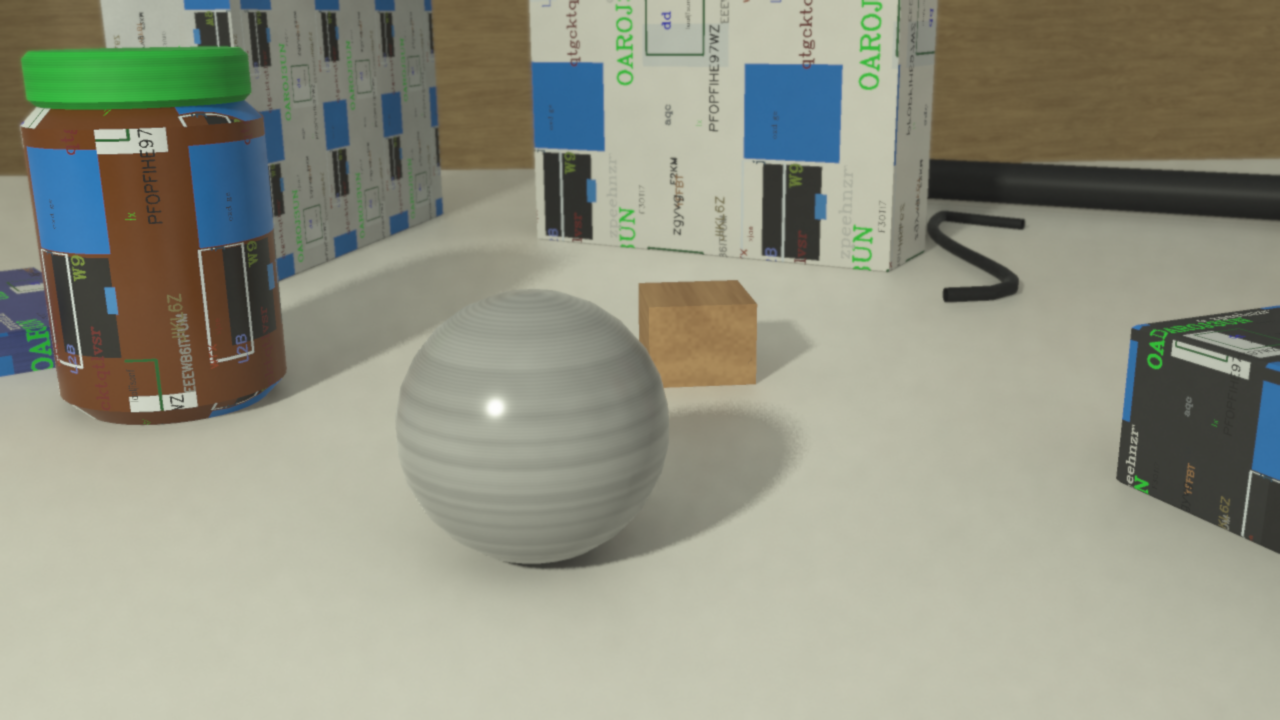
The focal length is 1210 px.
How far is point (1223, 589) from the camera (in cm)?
24.3
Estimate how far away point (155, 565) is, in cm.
26.0
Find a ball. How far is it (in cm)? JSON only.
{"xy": [532, 426], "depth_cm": 22.8}
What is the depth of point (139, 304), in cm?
33.5
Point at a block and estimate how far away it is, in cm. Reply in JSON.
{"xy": [699, 332], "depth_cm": 37.7}
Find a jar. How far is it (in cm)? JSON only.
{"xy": [154, 231], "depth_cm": 33.1}
